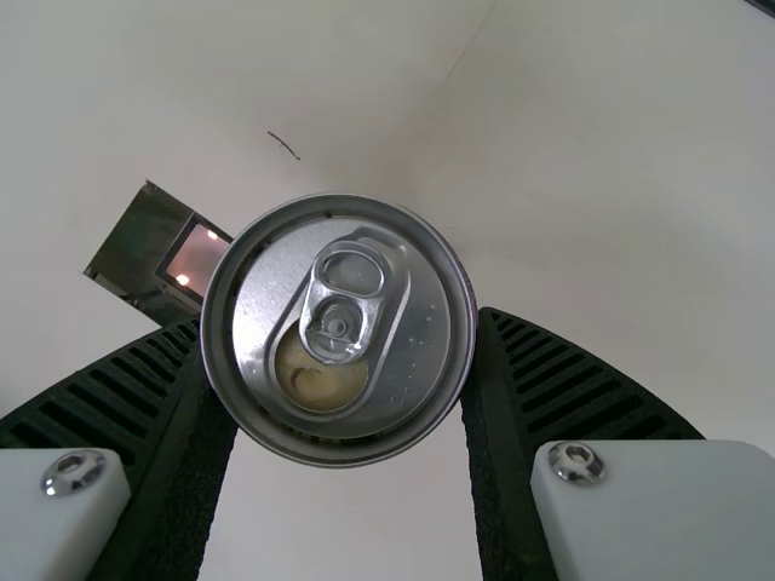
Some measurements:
The can at pixel (x=417, y=364) sits 97 mm from the camera.
The can at pixel (x=417, y=364) has a width of 55 mm.
